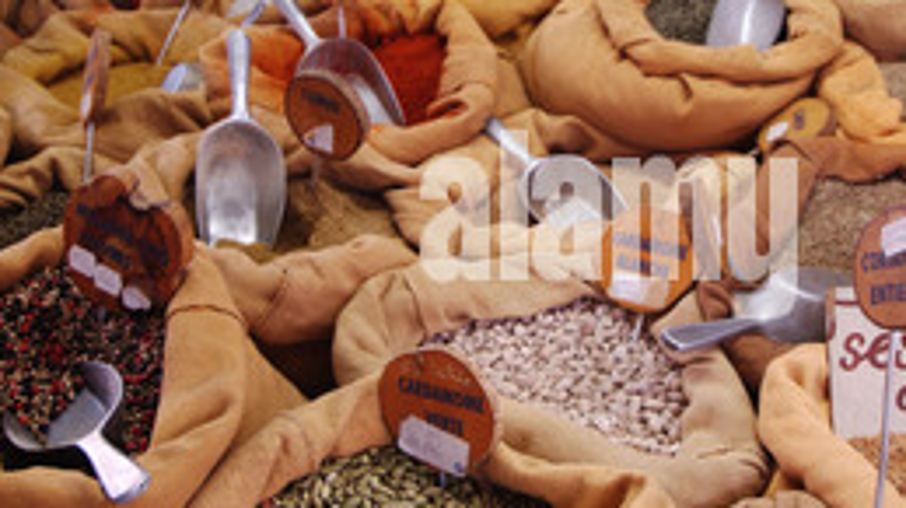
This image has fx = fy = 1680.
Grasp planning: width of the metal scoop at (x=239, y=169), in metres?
0.082 metres

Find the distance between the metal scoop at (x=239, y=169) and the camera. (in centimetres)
157.4 centimetres

